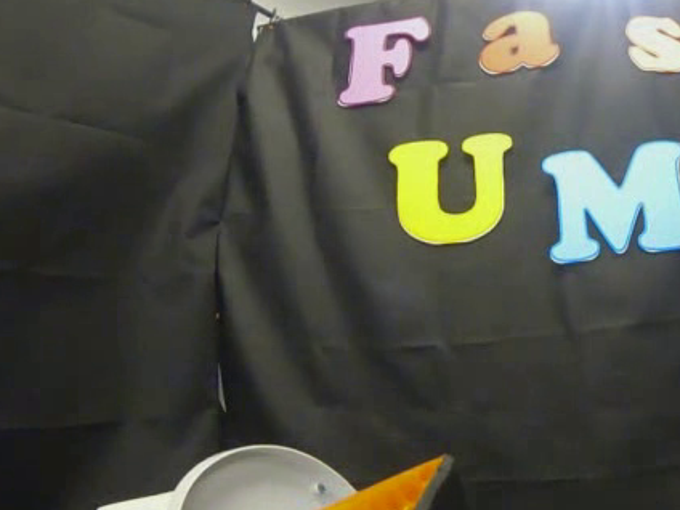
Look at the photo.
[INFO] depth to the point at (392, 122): 1.44 metres
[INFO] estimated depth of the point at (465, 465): 1.06 metres
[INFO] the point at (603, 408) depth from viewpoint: 0.95 metres
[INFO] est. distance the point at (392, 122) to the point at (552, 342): 0.82 metres
